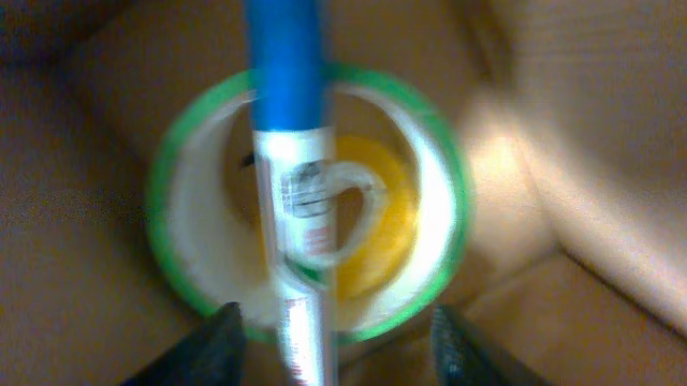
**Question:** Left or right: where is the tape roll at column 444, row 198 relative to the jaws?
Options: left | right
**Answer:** right

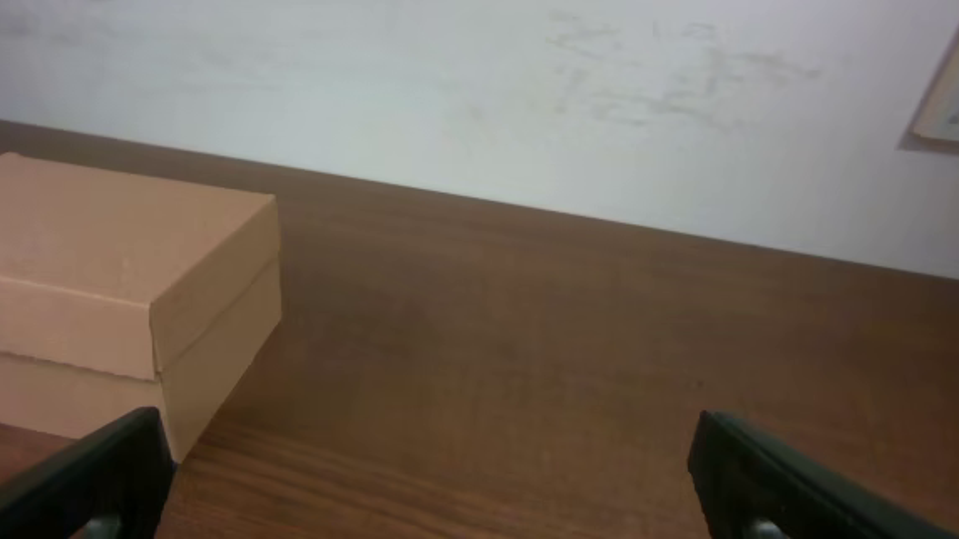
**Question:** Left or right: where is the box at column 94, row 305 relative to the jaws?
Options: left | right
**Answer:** left

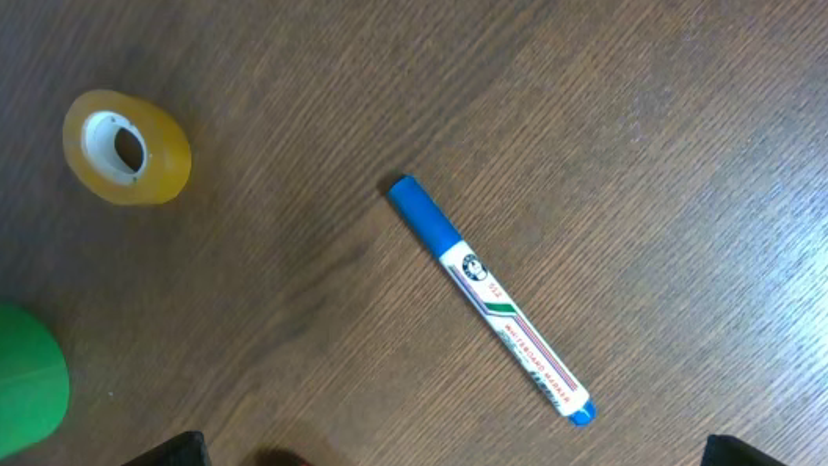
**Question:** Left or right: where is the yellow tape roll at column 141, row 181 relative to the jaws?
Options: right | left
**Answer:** left

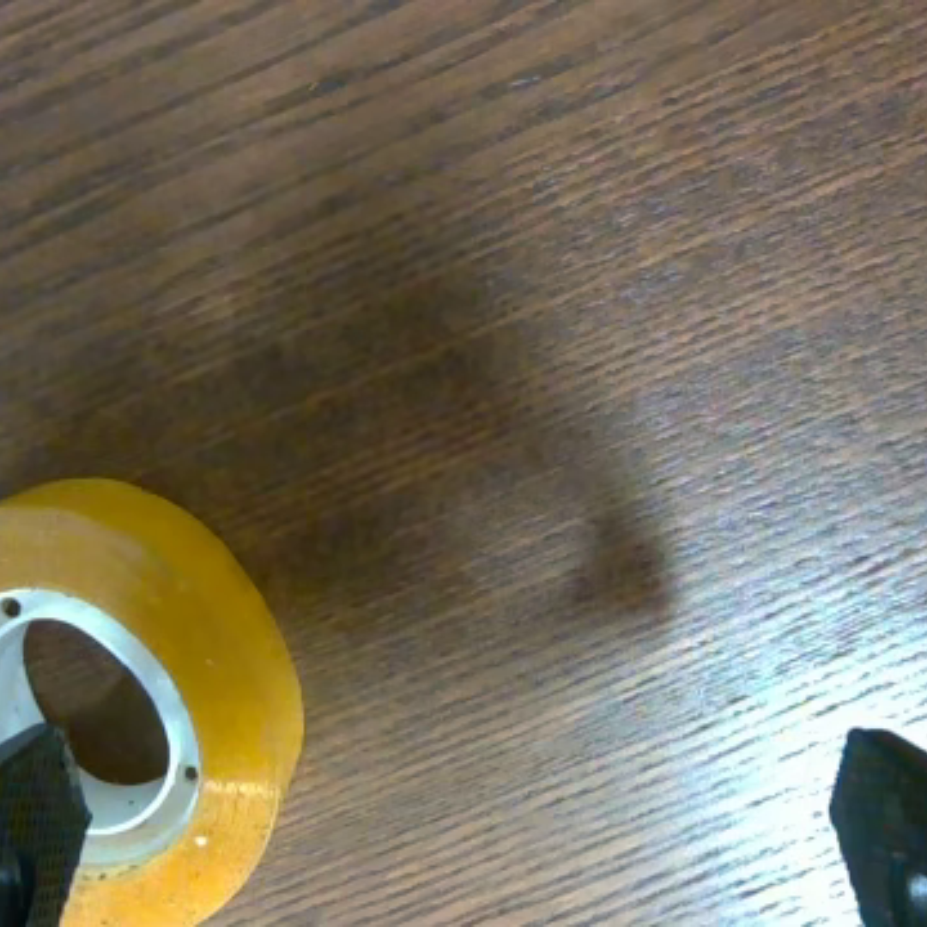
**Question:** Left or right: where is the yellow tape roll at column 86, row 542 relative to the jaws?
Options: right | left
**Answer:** left

